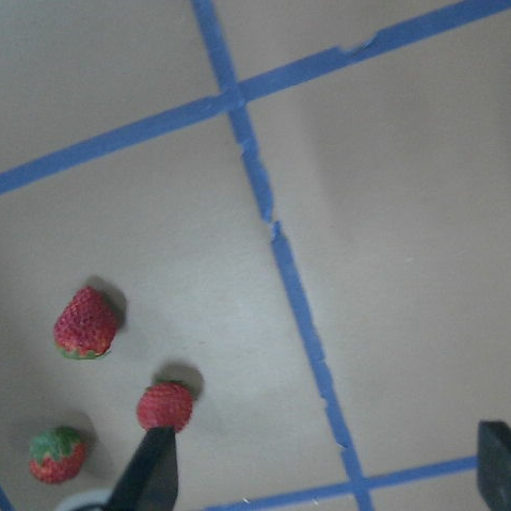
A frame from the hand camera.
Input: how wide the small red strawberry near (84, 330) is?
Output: The width across the small red strawberry near (84, 330) works out to 0.029 metres.
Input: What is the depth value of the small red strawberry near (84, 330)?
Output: The distance between the lens and the small red strawberry near (84, 330) is 0.254 metres.
